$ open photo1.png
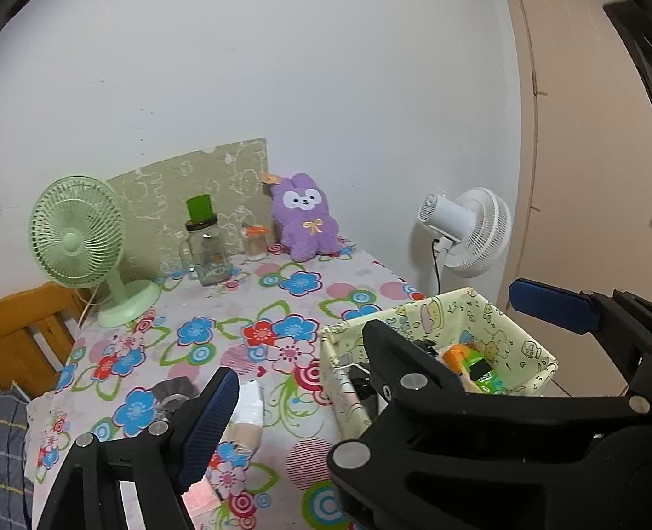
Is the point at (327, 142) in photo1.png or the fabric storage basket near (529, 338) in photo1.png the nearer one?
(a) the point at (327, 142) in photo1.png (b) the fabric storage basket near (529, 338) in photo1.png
(b)
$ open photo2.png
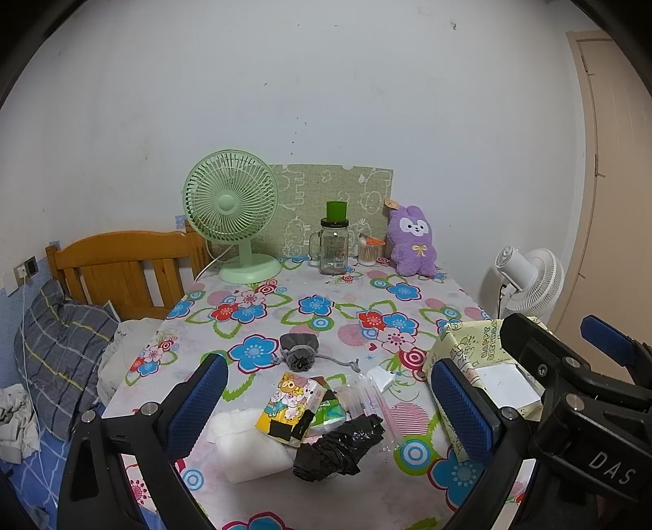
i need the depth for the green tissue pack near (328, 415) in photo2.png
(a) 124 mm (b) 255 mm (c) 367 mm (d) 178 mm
(b)
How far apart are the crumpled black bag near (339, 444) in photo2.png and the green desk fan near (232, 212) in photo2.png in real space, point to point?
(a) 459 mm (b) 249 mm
(a)
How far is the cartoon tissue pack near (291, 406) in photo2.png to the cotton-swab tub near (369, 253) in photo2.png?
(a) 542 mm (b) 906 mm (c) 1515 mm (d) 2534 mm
(a)
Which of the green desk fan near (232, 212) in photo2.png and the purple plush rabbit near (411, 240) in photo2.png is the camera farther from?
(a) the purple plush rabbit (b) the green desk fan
(a)
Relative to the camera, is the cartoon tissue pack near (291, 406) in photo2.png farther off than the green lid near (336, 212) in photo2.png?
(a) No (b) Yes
(a)
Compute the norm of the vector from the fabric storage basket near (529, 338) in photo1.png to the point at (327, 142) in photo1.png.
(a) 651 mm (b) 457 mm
(a)
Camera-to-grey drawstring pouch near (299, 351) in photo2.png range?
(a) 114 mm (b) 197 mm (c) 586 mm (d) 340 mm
(d)
